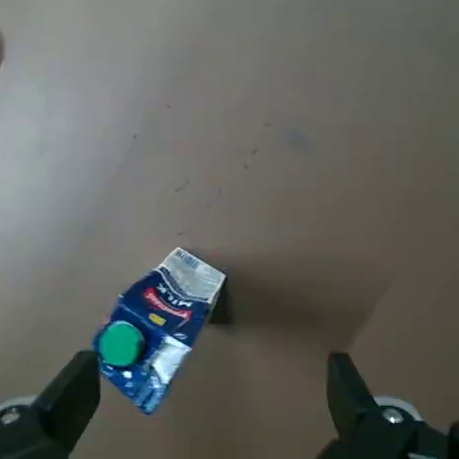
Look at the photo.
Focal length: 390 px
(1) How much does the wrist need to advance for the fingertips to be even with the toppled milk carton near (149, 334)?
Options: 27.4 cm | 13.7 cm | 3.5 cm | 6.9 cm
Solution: 13.7 cm
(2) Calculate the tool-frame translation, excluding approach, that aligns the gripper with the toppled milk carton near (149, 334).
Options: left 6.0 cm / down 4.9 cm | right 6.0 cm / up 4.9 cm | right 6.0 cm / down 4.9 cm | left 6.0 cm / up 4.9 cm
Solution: left 6.0 cm / down 4.9 cm
